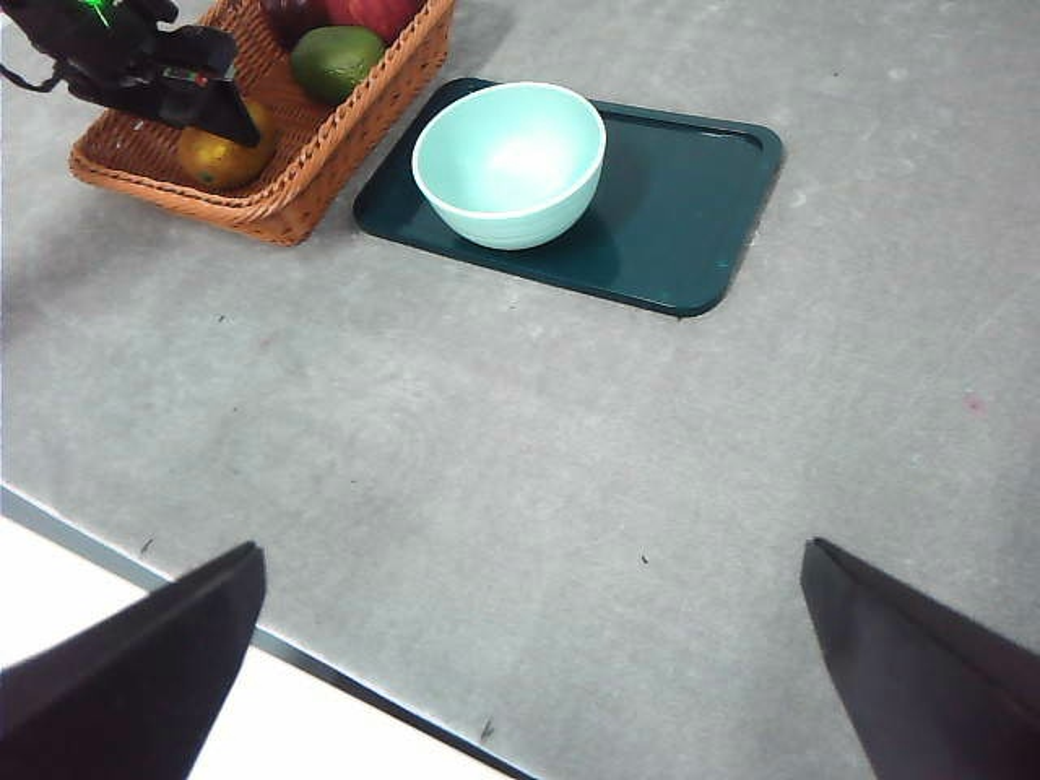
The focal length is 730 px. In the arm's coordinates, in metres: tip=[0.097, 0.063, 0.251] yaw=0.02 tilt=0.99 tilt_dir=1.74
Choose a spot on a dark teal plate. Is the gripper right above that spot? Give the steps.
Dark teal plate: pixel (658, 239)
Where the gripper would land: (647, 769)
Error right in the picture: about 0.033 m
Error up in the picture: about 0.297 m
Picture right, in the arm's axes = (cos(yaw), sin(yaw)) = (cos(0.02), sin(0.02)) = (1.000, 0.020)
Picture up, in the arm's axes = (-sin(yaw), cos(yaw)) = (-0.020, 1.000)
Move = error right * picture right + error up * picture up = 0.033 * (1.000, 0.020) + 0.297 * (-0.020, 1.000) = (0.027, 0.298) m
Goal = tip + move = (0.097, 0.063) + (0.027, 0.298) = (0.124, 0.361) m
Length of the move = sqrt(0.027^2 + 0.298^2) = 0.299 m
Lined up (within 0.02 m)? 0.299 >= 0.02, so no
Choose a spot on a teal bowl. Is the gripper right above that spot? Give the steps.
Teal bowl: pixel (507, 163)
Where the gripper would land: (647, 769)
Error right in the picture: about -0.062 m
Error up in the picture: about 0.366 m
Picture right, in the arm's axes = (cos(yaw), sin(yaw)) = (cos(0.02), sin(0.02)) = (1.000, 0.020)
Picture up, in the arm's axes = (-sin(yaw), cos(yaw)) = (-0.020, 1.000)
Move = error right * picture right + error up * picture up = -0.062 * (1.000, 0.020) + 0.366 * (-0.020, 1.000) = (-0.069, 0.365) m
Goal = tip + move = (0.097, 0.063) + (-0.069, 0.365) = (0.028, 0.428) m
Length of the move = sqrt((-0.069)^2 + 0.365^2) = 0.371 m
Lined up (within 0.02 m)? 0.371 >= 0.02, so no
